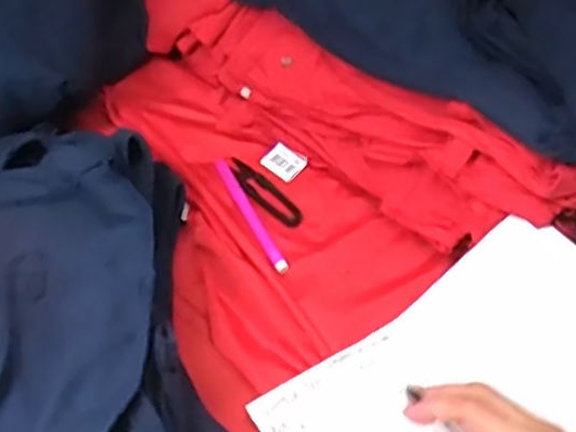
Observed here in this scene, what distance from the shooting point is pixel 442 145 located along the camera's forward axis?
1.847 feet

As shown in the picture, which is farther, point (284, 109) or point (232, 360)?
point (284, 109)

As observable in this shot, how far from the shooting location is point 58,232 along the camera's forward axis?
19.50 inches

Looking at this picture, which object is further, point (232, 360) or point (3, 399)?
point (232, 360)

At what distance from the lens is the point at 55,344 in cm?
45.2

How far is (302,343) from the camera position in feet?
1.756

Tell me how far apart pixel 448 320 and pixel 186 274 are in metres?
0.197

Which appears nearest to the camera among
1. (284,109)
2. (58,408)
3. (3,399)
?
(58,408)

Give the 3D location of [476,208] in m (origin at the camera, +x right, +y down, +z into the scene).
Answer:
(0.136, -0.005, 0.550)

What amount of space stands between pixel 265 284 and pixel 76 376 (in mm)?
179

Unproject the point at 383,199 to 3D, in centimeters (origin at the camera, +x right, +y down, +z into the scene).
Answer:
(7.7, -1.4, 61.4)

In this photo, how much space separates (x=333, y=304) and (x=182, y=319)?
0.364ft

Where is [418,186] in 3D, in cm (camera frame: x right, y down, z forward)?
(9.8, -2.3, 57.7)

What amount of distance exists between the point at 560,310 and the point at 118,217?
30.4 centimetres

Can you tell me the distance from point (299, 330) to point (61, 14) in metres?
0.317

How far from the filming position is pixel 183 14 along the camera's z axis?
72.2cm

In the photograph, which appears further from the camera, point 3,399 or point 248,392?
point 248,392

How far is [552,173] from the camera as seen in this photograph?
20.43 inches

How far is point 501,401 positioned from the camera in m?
0.439

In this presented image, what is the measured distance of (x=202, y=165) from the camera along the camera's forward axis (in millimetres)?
650

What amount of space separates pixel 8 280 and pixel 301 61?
12.60 inches

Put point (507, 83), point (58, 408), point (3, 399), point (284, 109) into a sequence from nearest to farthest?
point (58, 408)
point (3, 399)
point (507, 83)
point (284, 109)

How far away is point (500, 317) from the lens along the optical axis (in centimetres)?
53.9
